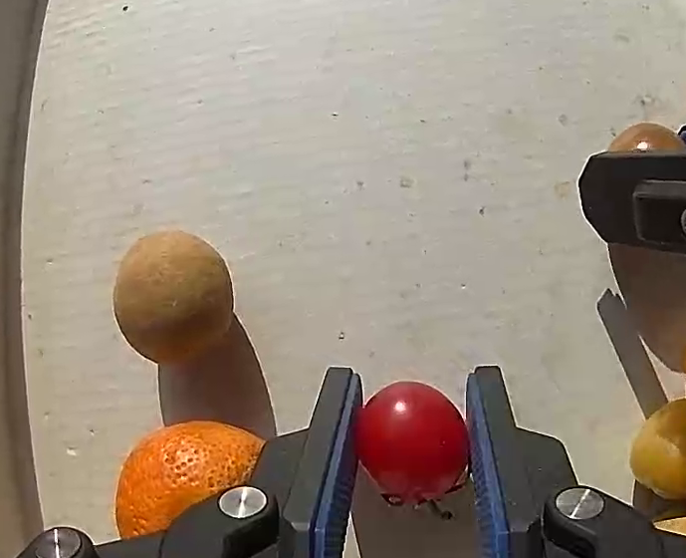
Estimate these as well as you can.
1. Using depth, how far is pixel (248, 449) from pixel (602, 69)? [mm] A rough figure will do. Just the number.
123
2. Let me know the depth of pixel (403, 107). [mm] A rough figure will do. Just the number.
143
3. distance camera pixel (365, 544)
[mm] A rough figure will do. Just the number.
127
4. Please tell me the depth of pixel (602, 69) as seen from the camera. [mm] A rough figure will do. Just the number.
141
5. Tell me how far into the scene pixel (470, 338) sits, measured from the camera. [mm] A rough figure will do. Just the number.
132
6. which is nearer, pixel (298, 233) or pixel (248, 449)
pixel (248, 449)
7. Can you tell how far pixel (502, 54) is from the camera? [mm] A rough figure will do. Just the number.
144
